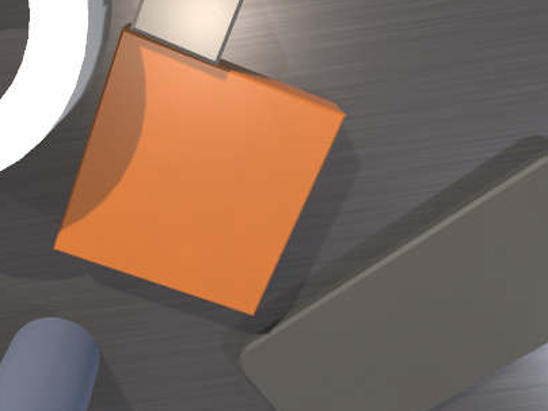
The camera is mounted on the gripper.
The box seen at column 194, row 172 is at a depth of 0.221 metres.
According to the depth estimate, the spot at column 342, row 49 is 0.235 metres from the camera.
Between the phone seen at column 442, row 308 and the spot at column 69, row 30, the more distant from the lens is the phone seen at column 442, row 308.
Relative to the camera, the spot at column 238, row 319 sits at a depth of 0.267 metres.
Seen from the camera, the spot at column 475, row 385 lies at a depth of 0.289 metres.
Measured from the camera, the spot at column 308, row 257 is 0.261 metres away.
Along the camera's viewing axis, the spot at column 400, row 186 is 0.254 metres out.
